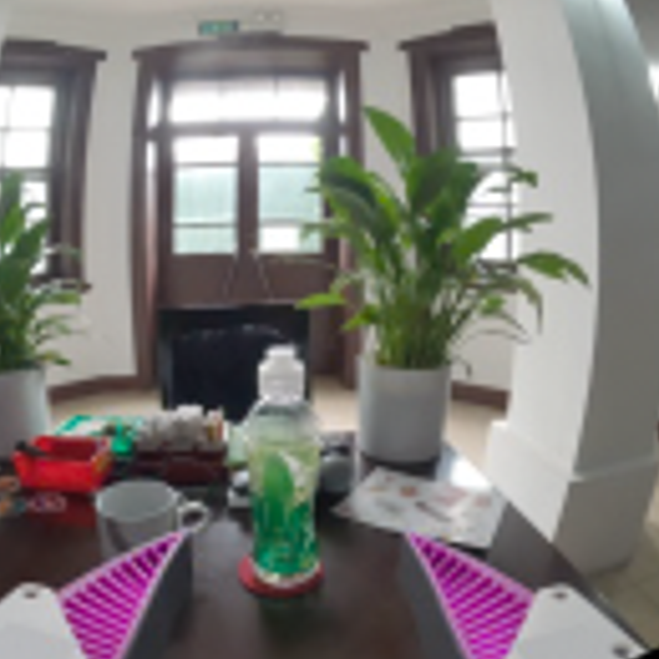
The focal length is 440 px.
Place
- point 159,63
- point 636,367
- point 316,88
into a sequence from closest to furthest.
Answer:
point 636,367, point 159,63, point 316,88

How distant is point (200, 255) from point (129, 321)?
2.783 feet

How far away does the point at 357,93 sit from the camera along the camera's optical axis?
3.308 meters

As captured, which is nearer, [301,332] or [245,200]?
[301,332]

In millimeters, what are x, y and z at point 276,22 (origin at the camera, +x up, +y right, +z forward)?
(2635, -383, 3081)

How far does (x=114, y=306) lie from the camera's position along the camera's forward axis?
3.350 m

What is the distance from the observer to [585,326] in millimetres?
1083

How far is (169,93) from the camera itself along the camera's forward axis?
3.384 m

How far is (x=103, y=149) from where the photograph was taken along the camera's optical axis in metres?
3.100

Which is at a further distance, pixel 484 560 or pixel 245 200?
pixel 245 200

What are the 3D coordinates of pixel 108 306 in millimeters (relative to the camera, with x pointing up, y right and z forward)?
(214, -1804, 3330)

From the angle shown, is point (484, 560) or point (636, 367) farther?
point (636, 367)

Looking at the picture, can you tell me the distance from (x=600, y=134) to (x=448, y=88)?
283.3 cm

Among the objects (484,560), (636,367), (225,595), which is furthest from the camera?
(636,367)

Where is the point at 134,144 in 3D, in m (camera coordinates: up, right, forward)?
(1.558, -1.561, 3.166)

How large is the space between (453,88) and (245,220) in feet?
7.139

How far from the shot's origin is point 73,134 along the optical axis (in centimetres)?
291.2

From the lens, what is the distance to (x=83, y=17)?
262.4 cm

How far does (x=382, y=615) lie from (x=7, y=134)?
3.851 m

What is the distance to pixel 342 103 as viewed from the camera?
3.393m

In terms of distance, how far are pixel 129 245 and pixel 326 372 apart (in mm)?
2067

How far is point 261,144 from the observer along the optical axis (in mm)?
3652

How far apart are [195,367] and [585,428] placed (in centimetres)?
111.4
